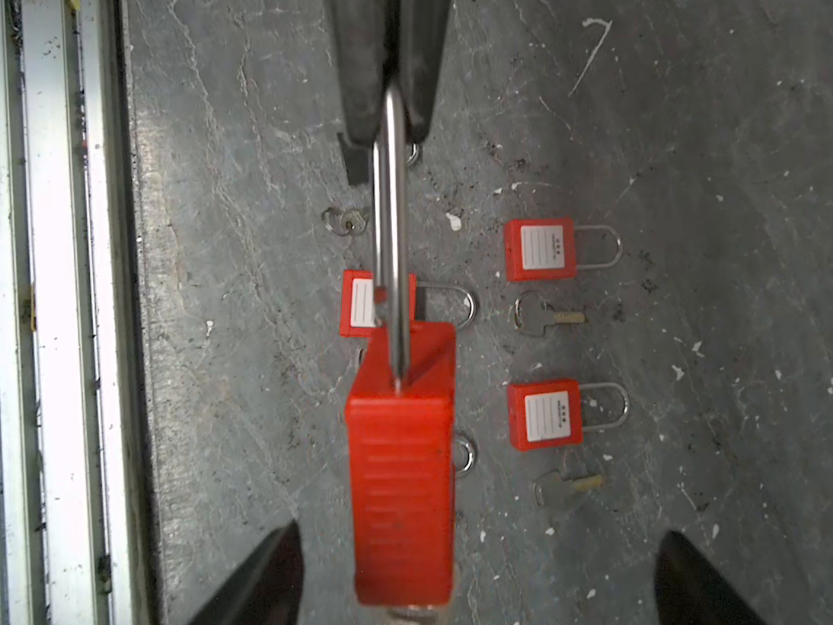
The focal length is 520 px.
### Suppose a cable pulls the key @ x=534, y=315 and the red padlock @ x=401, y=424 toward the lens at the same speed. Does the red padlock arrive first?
yes

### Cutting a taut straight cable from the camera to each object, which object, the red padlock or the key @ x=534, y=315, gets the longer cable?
the key

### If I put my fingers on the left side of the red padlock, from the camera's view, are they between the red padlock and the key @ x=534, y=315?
no

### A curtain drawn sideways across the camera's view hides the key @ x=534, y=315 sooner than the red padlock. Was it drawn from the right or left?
right

